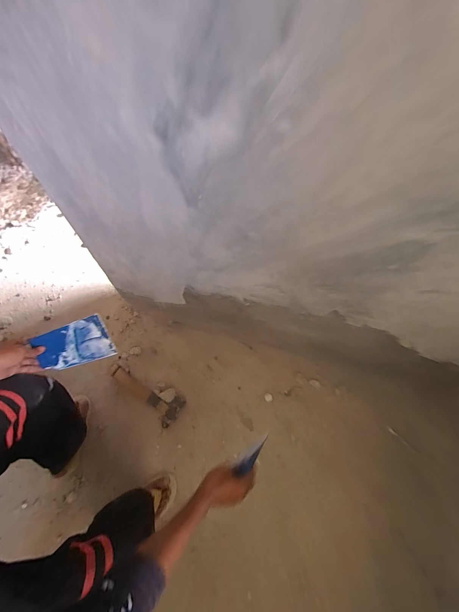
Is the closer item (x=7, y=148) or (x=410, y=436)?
(x=410, y=436)

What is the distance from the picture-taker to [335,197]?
0.393 meters

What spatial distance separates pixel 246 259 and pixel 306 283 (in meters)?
0.140

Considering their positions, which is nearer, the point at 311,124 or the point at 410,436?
the point at 311,124

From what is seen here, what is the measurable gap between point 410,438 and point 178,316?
0.892 metres

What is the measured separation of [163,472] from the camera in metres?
0.851

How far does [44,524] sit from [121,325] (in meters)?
0.636

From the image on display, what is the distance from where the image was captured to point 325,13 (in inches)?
9.44

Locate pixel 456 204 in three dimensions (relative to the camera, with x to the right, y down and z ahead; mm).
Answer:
(294, -131, 352)

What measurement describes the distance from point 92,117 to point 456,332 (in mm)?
815

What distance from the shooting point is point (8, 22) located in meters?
0.319

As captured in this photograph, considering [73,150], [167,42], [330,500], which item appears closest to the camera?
[167,42]

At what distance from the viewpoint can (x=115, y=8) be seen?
278 millimetres

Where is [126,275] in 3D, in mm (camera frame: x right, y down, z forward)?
(-319, -95, 839)

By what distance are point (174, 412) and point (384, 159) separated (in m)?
0.872

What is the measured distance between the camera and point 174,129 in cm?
37.9

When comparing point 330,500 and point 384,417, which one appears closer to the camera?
point 330,500

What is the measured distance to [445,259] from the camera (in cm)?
43.2

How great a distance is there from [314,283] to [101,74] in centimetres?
48.6

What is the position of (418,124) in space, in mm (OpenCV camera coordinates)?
(201, -194, 289)

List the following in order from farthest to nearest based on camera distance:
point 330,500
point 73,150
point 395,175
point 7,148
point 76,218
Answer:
1. point 7,148
2. point 330,500
3. point 76,218
4. point 73,150
5. point 395,175

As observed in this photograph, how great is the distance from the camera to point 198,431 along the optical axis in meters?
0.915

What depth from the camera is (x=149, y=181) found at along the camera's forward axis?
47.2cm
